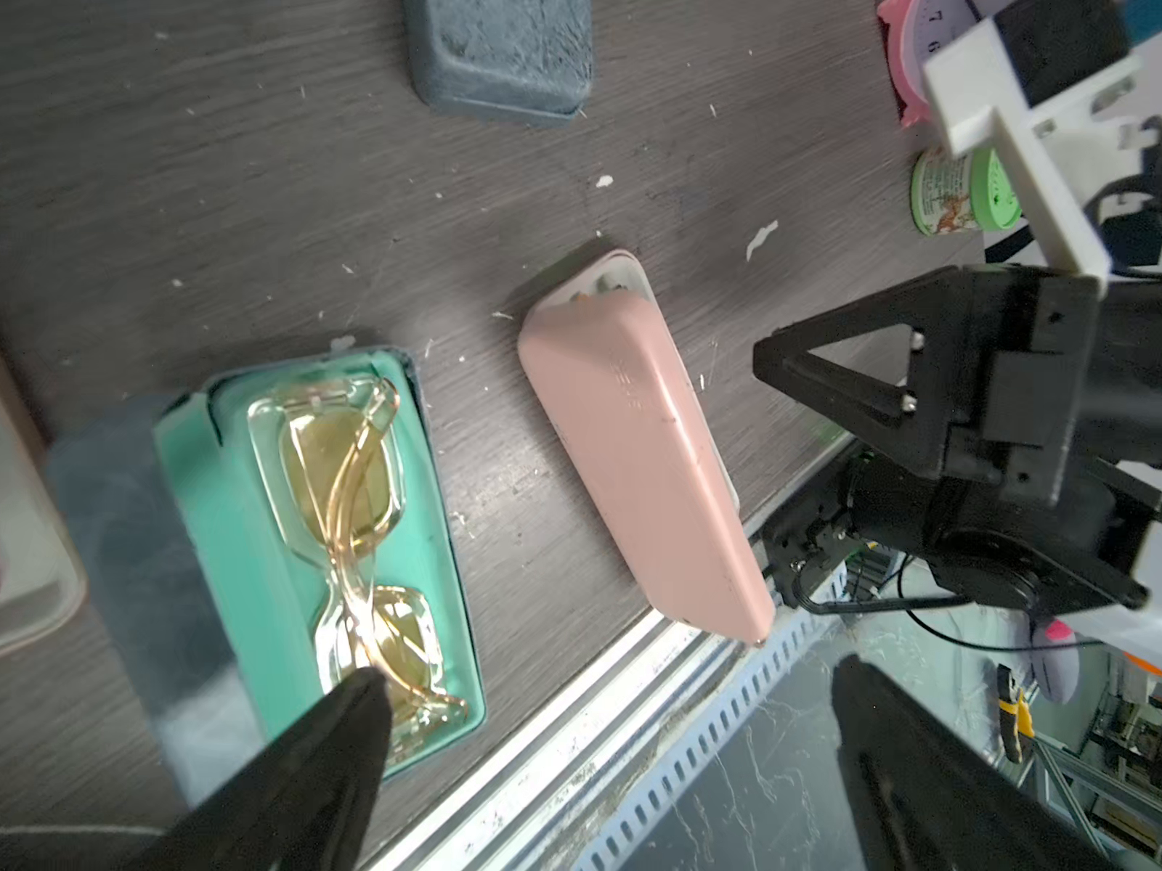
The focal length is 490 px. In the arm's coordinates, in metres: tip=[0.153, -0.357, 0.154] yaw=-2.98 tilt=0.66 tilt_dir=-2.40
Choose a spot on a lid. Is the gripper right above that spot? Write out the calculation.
Lid: pixel (991, 191)
Spot straight below the gripper: (434, 517)
Error right in the picture ≈ 0.370 m
Error up in the picture ≈ 0.165 m
Picture right, in the arm's axes = (cos(yaw), sin(yaw)) = (cos(-2.98), sin(-2.98)) = (-0.987, -0.161)
Picture up, in the arm's axes = (-sin(yaw), cos(yaw)) = (0.161, -0.987)
Move = error right * picture right + error up * picture up = 0.370 * (-0.987, -0.161) + 0.165 * (0.161, -0.987) = (-0.339, -0.222) m
New position = tip + move = (0.153, -0.357) + (-0.339, -0.222) = (-0.186, -0.579) m
Length of the move = sqrt((-0.339)^2 + (-0.222)^2) = 0.405 m
Lined up (within 0.02 m)? 0.405 >= 0.02, so no
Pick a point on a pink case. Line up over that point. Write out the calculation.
Pink case: pixel (599, 355)
Spot straight below the gripper: (434, 517)
Error right in the picture ≈ 0.046 m
Error up in the picture ≈ 0.061 m
Picture right, in the arm's axes = (cos(yaw), sin(yaw)) = (cos(-2.98), sin(-2.98)) = (-0.987, -0.161)
Picture up, in the arm's axes = (-sin(yaw), cos(yaw)) = (0.161, -0.987)
Move = error right * picture right + error up * picture up = 0.046 * (-0.987, -0.161) + 0.061 * (0.161, -0.987) = (-0.036, -0.068) m
New position = tip + move = (0.153, -0.357) + (-0.036, -0.068) = (0.117, -0.425) m
Length of the move = sqrt((-0.036)^2 + (-0.068)^2) = 0.077 m
Lined up to begin with (within 0.02 m)? 0.077 >= 0.02, so no
